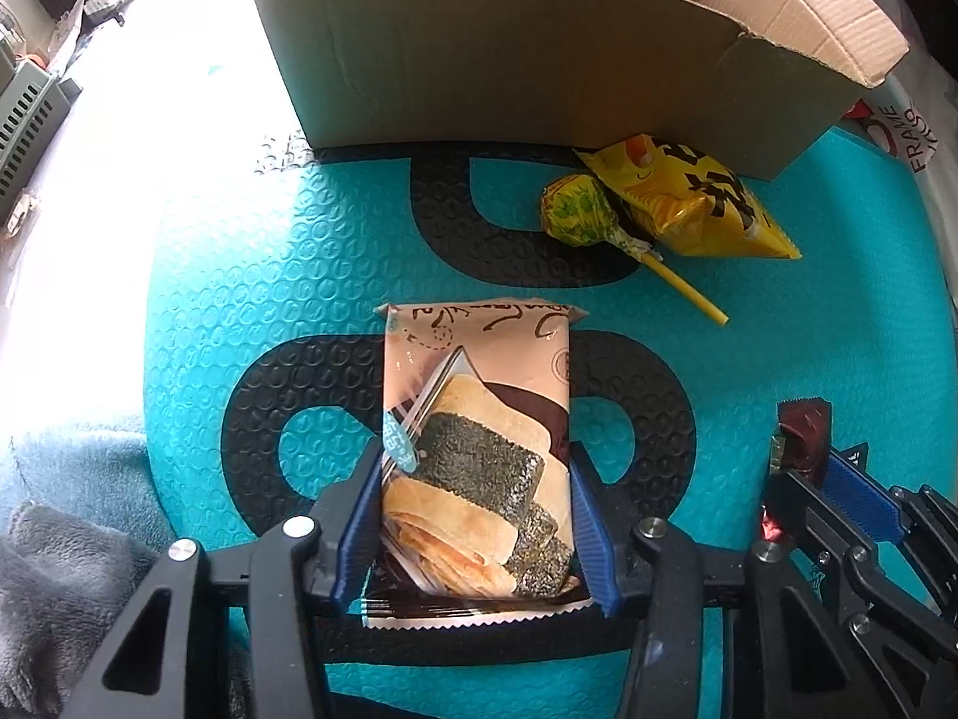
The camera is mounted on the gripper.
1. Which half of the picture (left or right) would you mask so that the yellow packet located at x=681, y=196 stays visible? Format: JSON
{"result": "left"}
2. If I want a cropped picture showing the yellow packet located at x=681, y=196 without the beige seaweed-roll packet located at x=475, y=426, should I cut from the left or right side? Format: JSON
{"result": "left"}
